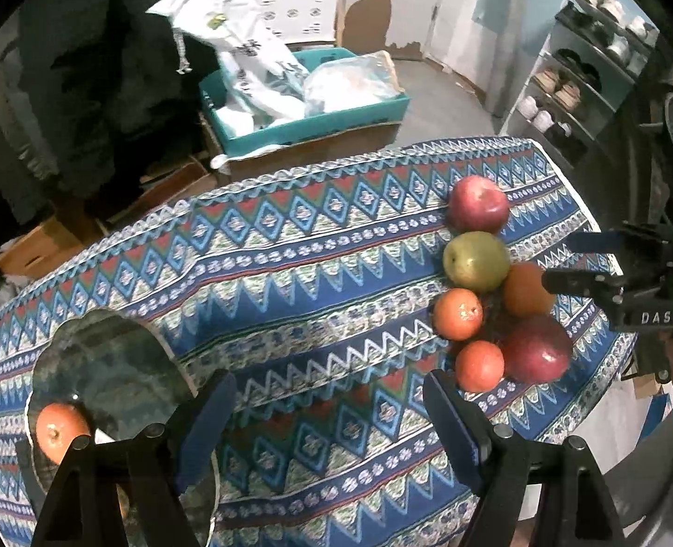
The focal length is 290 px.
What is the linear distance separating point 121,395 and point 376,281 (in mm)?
278

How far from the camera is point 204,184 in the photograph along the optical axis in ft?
1.904

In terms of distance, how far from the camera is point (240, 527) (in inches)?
6.06

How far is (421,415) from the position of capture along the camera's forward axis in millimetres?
217

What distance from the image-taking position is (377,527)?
0.505ft

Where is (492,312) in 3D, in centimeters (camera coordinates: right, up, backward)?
(17.0, -4.0, -27.7)

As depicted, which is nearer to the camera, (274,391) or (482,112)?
(274,391)

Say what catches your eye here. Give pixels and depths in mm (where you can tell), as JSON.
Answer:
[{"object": "patterned tablecloth", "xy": [312, 279], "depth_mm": 259}, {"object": "glass plate", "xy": [111, 353]}]

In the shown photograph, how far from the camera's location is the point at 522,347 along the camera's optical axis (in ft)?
0.697

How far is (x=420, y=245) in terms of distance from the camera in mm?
302

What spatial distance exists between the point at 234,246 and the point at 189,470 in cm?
21.2

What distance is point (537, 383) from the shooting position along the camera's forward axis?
0.203m

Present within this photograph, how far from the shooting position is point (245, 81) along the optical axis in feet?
1.270

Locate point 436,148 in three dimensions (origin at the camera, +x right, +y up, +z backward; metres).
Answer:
(0.136, 0.172, -0.347)

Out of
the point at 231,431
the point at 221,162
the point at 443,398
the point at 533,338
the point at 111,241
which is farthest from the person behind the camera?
the point at 221,162

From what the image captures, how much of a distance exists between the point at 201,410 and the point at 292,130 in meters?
0.421

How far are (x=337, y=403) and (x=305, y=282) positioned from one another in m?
0.110
